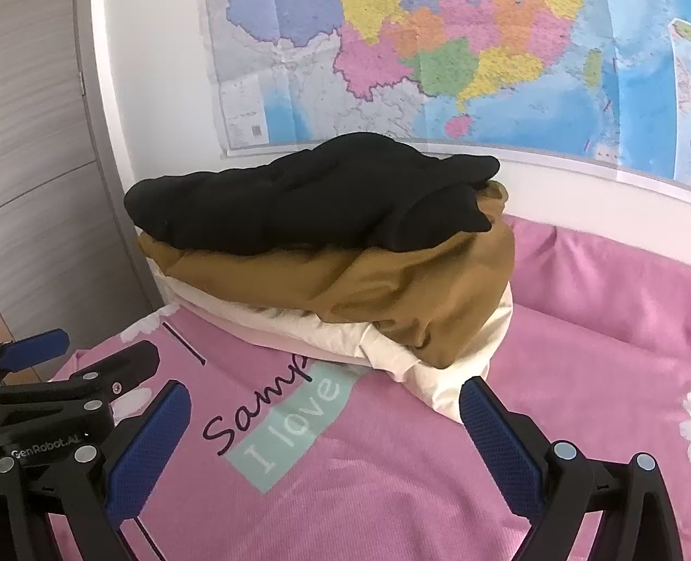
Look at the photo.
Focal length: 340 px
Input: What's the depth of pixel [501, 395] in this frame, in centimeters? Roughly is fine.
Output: 22
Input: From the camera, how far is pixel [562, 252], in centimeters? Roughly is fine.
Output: 32
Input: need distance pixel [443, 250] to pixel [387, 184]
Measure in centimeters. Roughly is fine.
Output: 6
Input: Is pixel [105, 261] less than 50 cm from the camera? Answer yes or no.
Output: No
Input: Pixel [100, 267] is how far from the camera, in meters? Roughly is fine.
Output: 1.05
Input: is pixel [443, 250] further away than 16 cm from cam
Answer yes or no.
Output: Yes
